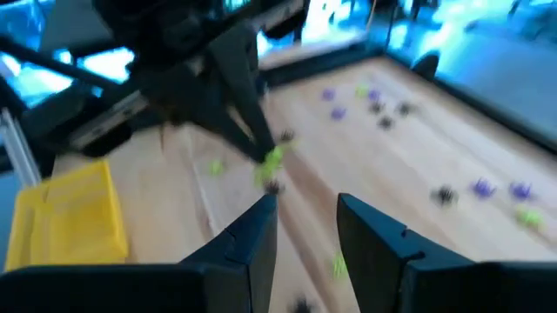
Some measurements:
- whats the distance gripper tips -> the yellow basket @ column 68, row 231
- 0.434 metres.
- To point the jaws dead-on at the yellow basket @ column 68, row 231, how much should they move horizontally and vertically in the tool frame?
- 0.315 metres to the left and 0.183 metres down.
